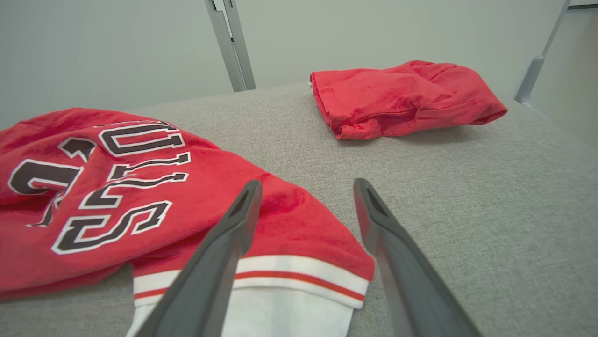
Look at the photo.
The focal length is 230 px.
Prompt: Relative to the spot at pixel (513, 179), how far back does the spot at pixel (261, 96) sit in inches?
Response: 6.1 inches

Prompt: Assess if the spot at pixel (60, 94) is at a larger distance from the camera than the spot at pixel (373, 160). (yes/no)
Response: Yes

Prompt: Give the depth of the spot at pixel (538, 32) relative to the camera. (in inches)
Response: 23.4 inches

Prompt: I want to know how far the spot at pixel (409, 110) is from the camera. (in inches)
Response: 8.6 inches

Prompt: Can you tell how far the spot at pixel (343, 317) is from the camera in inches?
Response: 4.8 inches

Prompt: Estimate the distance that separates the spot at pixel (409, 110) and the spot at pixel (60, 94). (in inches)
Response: 34.1 inches

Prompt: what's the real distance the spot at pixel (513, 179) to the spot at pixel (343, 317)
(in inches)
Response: 7.4 inches

